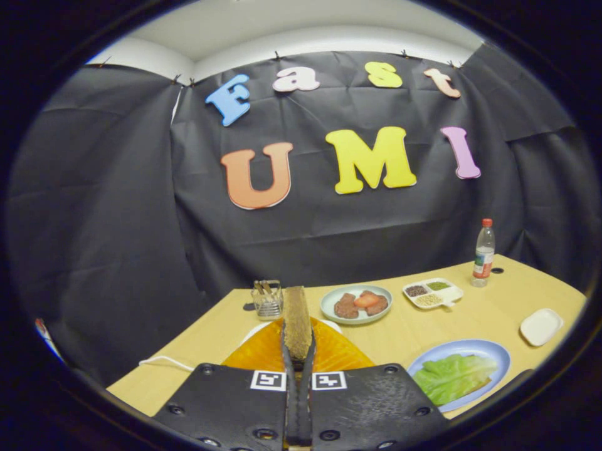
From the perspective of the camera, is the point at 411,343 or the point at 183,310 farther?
the point at 183,310

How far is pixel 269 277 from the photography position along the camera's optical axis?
2.803 ft

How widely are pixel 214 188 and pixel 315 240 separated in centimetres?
51.8

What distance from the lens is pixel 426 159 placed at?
73.1 cm

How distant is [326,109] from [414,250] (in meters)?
0.823

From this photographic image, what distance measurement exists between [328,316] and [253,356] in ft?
1.460

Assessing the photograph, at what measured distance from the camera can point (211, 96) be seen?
2.557 feet

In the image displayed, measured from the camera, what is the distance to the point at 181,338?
1.310 feet

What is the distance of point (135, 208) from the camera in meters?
0.565

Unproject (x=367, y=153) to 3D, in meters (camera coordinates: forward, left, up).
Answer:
(0.776, -0.282, 0.356)

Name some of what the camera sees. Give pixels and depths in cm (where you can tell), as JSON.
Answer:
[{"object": "white cable", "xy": [180, 364]}, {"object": "orange toaster", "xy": [335, 354], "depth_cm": 8.3}, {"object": "leafy greens", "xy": [454, 376]}, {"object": "blue plate", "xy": [491, 351]}, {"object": "small white dish", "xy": [541, 327]}, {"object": "plastic bottle", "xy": [483, 252]}]

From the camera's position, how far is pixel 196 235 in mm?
840

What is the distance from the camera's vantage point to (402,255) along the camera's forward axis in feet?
2.568

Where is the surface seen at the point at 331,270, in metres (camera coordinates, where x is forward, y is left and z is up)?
(0.828, -0.128, -0.220)

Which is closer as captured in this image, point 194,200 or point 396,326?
point 396,326

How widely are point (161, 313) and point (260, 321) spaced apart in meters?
0.457

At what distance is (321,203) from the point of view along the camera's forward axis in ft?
2.688

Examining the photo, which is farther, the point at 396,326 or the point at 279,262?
the point at 279,262
